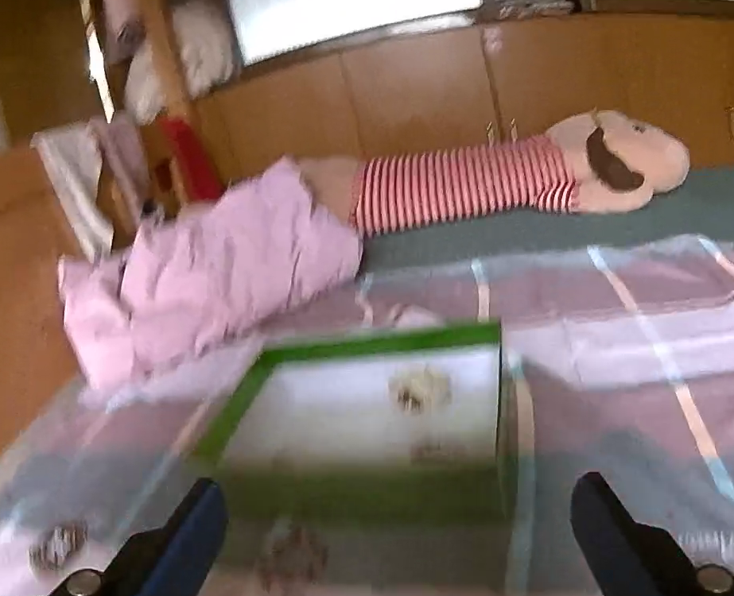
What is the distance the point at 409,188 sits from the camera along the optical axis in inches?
43.76

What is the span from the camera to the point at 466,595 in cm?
28.4

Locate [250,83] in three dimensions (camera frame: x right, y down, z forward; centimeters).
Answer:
(-33.6, -61.9, 128.1)

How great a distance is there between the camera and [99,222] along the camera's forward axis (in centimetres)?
87.4

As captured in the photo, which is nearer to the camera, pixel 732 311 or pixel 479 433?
pixel 479 433

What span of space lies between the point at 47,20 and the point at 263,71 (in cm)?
180.3

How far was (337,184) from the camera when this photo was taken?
113.7cm

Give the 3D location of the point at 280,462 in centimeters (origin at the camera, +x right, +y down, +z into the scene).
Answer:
(-9.0, 16.5, 47.2)

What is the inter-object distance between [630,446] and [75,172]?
1.005 m

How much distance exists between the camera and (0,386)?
60.8cm

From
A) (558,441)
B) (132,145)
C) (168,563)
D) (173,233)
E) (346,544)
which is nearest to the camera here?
(168,563)

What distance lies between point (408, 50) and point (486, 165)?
1.354 feet

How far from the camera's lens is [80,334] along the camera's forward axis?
0.725 metres

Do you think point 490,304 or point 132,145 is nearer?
point 490,304

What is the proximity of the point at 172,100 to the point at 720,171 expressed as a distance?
5.105ft

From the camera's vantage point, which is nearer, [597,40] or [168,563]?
[168,563]

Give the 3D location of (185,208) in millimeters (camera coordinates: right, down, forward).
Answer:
(-470, -238, 1199)

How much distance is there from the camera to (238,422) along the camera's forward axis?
48.5 centimetres

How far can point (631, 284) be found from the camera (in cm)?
62.2

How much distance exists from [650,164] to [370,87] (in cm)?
74.0

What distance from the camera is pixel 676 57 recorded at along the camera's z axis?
1.056 metres

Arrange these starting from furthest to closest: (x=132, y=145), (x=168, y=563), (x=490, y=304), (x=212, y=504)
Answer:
(x=132, y=145) → (x=490, y=304) → (x=212, y=504) → (x=168, y=563)

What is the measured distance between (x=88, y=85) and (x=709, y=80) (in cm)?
292.1
